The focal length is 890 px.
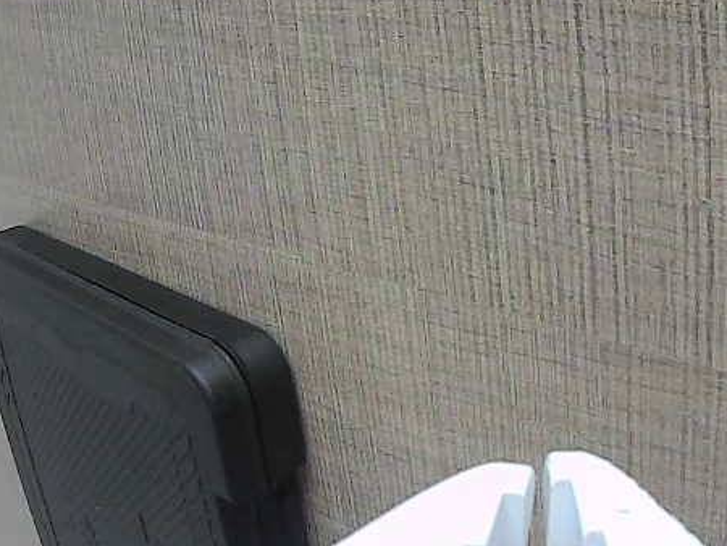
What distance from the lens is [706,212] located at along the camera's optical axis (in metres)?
0.104

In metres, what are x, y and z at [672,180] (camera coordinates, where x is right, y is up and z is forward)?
(0.039, 0.012, 0.106)

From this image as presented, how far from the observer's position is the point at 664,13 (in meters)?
0.098

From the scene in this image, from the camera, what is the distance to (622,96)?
10.7 cm

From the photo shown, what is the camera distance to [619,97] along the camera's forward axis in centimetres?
10.7

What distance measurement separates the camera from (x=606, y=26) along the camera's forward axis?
10.5 cm

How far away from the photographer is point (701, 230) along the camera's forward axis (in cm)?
10.5

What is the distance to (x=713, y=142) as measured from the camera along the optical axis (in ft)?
0.329

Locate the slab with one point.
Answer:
(115, 449)

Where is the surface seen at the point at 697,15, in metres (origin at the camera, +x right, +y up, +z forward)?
(0.039, 0.031, 0.096)

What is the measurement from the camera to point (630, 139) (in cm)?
10.8
